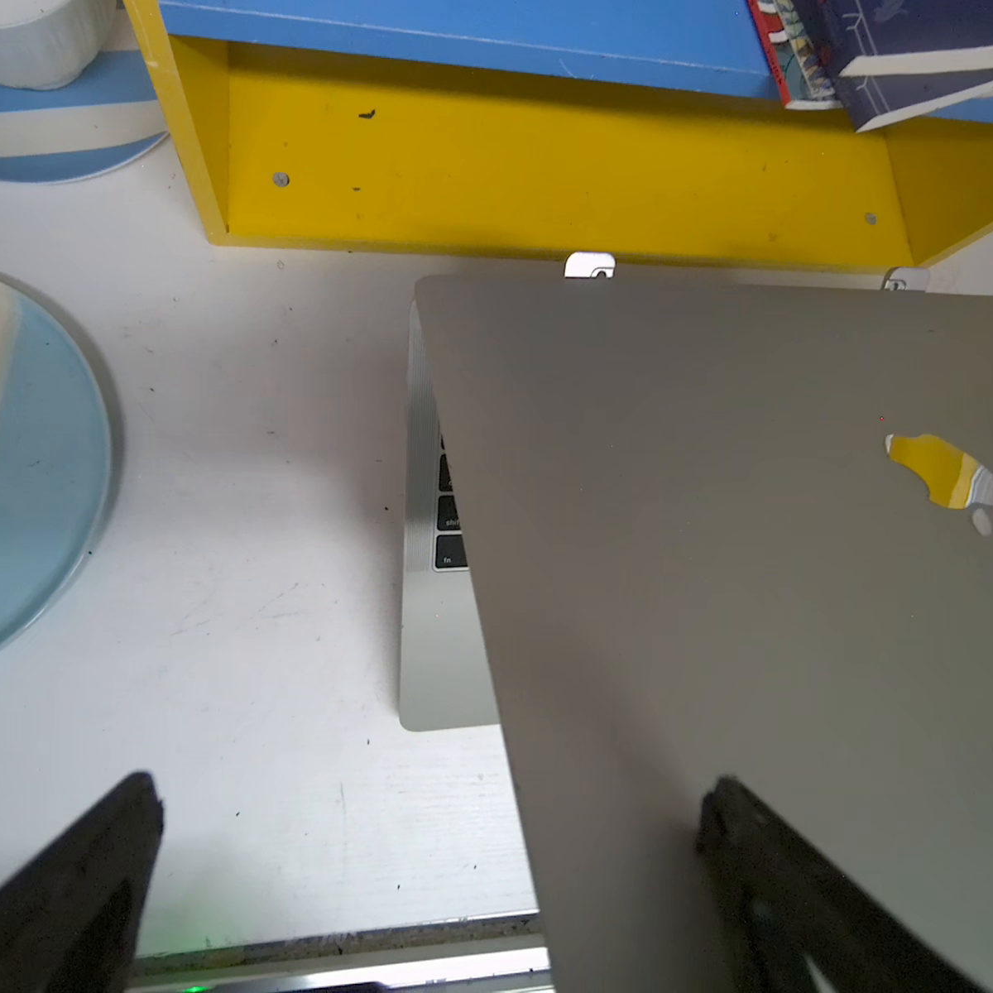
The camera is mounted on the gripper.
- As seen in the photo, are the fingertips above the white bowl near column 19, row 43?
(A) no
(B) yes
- A
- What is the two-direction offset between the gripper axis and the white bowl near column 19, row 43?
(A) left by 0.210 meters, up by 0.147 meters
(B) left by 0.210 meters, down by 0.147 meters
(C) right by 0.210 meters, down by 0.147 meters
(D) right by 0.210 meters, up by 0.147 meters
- A
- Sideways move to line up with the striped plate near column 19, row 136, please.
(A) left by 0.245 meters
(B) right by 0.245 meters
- A
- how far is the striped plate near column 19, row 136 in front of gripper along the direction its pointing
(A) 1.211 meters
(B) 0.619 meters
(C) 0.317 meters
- C
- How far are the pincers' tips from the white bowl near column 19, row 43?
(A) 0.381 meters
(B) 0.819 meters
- A
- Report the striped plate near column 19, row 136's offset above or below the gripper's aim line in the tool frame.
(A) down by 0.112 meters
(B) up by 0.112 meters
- B
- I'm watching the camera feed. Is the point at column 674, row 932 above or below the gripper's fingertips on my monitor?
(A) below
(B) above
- A
